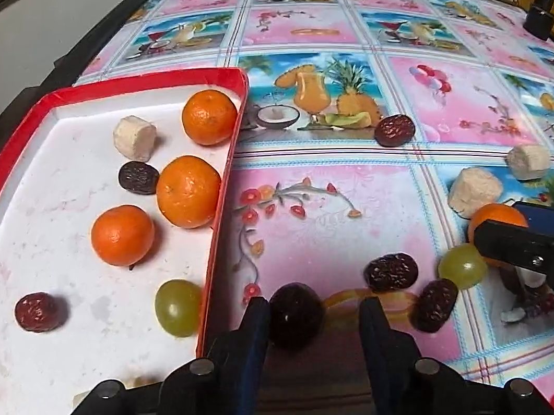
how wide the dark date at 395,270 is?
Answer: Something like 0.7 inches.
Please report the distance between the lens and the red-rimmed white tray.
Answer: 7.2 inches from the camera.
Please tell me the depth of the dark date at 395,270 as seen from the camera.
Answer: Maybe 5.8 inches.
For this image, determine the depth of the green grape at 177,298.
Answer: It's 4.9 inches away.
